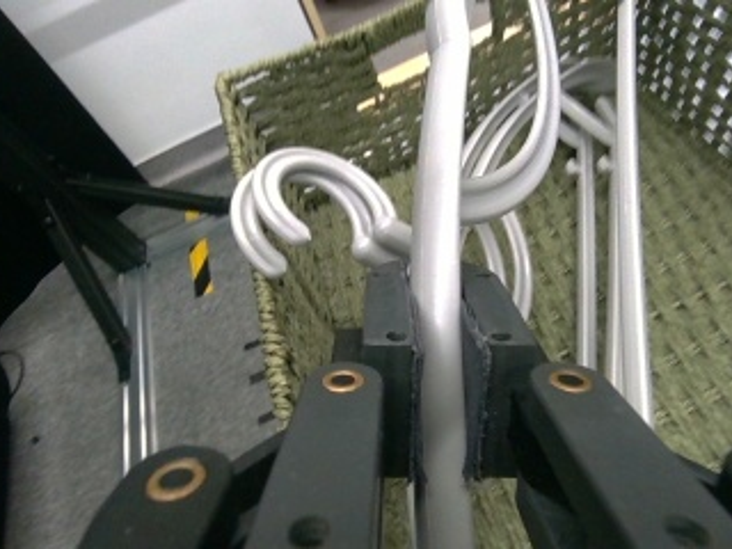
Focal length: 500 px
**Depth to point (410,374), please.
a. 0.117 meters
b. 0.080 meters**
b

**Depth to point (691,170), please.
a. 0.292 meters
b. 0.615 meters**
a

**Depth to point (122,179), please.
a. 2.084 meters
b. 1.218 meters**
b

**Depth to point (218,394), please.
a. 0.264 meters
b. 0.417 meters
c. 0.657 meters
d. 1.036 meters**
d

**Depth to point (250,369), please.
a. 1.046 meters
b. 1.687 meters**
a

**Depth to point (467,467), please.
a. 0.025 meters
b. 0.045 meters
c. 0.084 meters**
c

